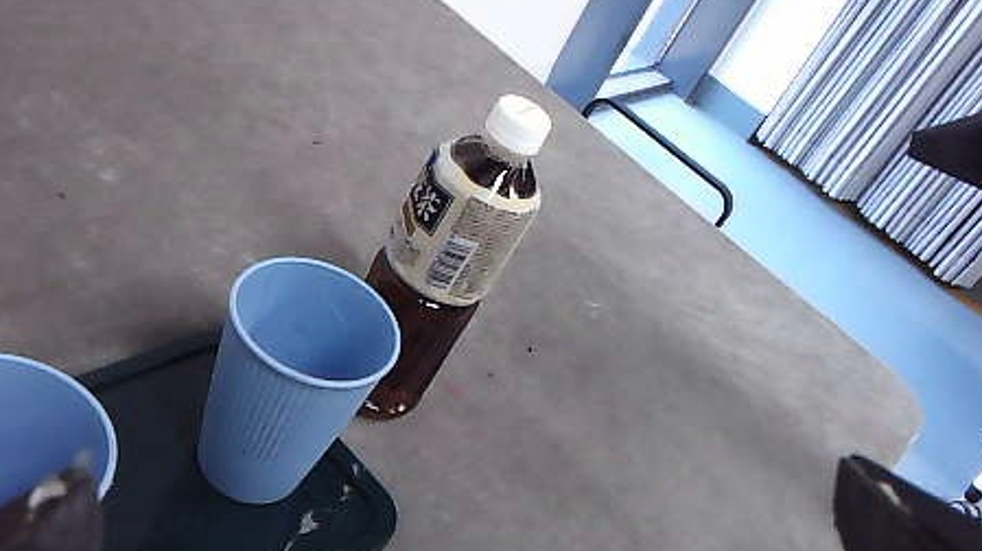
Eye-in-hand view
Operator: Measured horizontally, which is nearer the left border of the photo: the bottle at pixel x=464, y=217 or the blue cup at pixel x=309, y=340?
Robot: The blue cup
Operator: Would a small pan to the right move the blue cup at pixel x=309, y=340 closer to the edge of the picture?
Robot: Yes
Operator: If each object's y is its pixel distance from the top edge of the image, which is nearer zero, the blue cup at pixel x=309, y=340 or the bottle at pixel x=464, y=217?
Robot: The bottle
